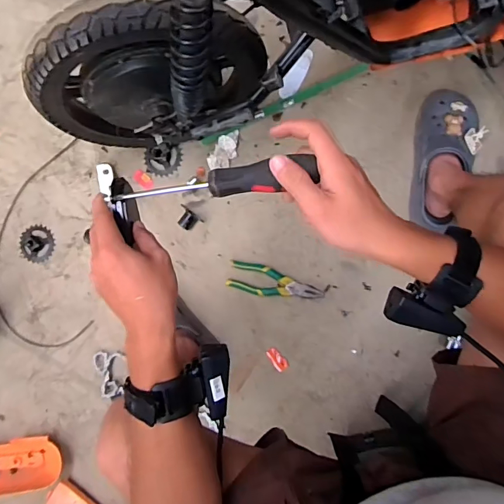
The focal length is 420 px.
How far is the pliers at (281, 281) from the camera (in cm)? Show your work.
Edges: (234, 267), (324, 290)
Physical span parallel to the image plane ≈ 19.2 cm
Span in pixels = √((324 - 234)² + (290 - 267)²) = 93 px
Distance from the camera = focal length · physical span / span in pixels = 420 · 19.2 / 93 = 86.7 cm
